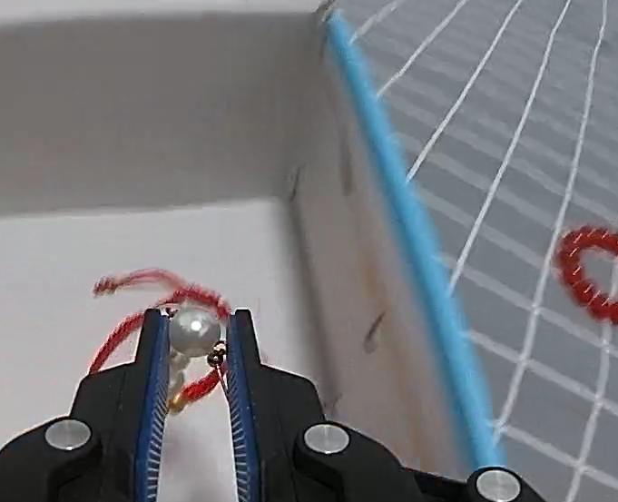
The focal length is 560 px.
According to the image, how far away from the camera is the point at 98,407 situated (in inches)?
3.43

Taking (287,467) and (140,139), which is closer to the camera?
(287,467)

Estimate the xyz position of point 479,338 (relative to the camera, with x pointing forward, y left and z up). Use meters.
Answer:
(0.274, -0.088, -0.045)

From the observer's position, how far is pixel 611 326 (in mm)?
293

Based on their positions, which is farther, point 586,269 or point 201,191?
point 586,269

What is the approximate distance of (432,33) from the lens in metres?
0.464

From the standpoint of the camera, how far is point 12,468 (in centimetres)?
6.7

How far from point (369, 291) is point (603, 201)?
265 mm

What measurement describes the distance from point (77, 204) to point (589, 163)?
0.357 metres

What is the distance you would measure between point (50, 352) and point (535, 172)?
32.1cm

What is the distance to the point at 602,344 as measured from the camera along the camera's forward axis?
11.21 inches

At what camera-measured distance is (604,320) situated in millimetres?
295

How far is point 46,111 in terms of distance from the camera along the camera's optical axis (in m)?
0.213

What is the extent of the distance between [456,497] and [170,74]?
7.49 inches

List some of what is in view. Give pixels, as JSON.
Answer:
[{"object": "pearl bracelet", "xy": [194, 330]}, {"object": "red bead bracelet", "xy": [606, 275]}]

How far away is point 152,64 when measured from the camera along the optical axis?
0.681 feet

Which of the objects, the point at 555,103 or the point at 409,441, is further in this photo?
the point at 555,103

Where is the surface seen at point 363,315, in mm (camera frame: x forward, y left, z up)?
(197, -20, -23)
